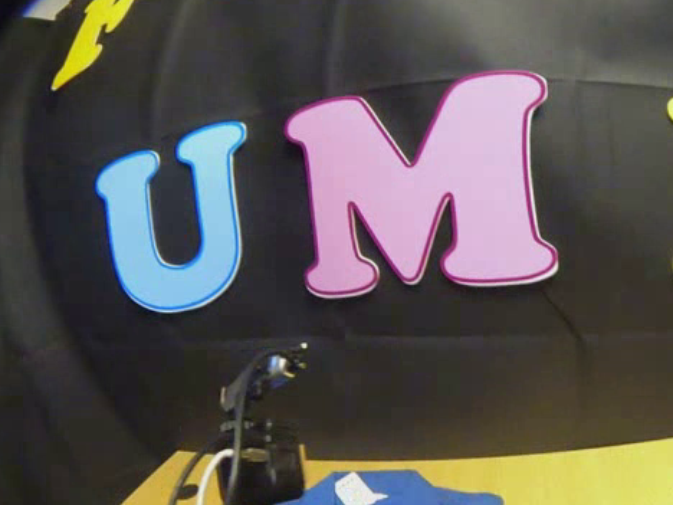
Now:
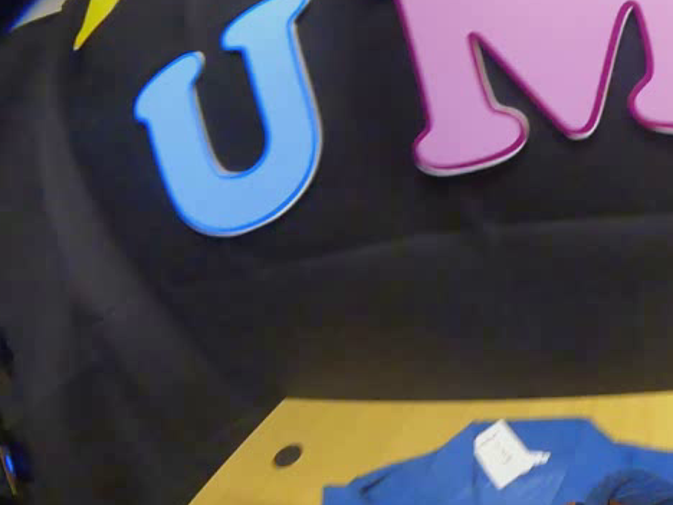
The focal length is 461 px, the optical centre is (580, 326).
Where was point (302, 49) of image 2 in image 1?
[235, 178]
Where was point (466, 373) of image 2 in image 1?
[326, 440]
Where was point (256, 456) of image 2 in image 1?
[156, 494]
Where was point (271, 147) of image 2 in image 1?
[203, 251]
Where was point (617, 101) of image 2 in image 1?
[434, 262]
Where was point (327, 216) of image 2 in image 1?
[239, 313]
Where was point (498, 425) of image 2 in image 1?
[351, 474]
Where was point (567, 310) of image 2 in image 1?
[396, 396]
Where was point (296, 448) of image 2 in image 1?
[193, 486]
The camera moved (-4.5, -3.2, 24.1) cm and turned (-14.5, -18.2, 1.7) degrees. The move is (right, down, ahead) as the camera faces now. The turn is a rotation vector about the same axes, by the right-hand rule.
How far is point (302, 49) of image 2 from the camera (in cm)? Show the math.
In image 1: (235, 178)
Lens distortion: too large to triangulate
Depth by eye ≈ 34.3 cm
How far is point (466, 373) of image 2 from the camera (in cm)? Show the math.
In image 1: (326, 440)
Lens distortion: too large to triangulate
Depth by eye ≈ 57.9 cm
